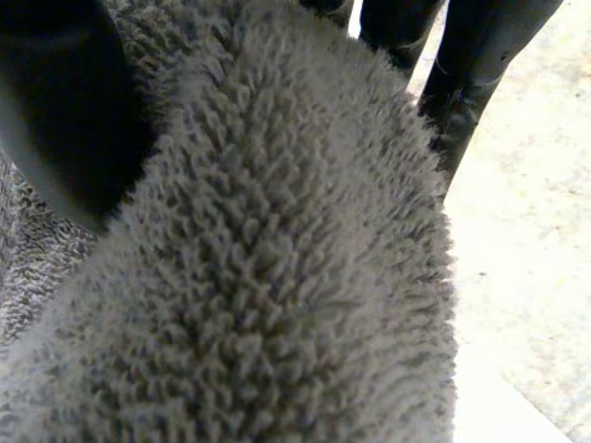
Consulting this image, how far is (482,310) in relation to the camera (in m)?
0.749

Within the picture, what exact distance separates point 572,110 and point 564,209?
0.137m

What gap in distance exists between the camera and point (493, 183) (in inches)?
30.54

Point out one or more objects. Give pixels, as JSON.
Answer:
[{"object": "fluffy towel", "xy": [253, 319]}]

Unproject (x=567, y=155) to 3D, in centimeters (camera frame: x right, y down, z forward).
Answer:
(36.6, -8.8, 70.3)

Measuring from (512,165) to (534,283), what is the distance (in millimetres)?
175

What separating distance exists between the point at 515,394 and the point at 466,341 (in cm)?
10.4

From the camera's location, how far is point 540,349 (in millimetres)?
680

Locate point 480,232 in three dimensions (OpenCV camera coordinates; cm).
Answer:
(27.9, 1.7, 77.7)

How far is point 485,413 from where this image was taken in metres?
0.599

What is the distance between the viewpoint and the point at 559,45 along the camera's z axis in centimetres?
74.0

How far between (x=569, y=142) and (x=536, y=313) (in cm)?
23.6

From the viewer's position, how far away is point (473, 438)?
543 mm

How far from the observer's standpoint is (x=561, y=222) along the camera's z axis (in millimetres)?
691

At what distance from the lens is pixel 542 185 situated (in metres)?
0.719
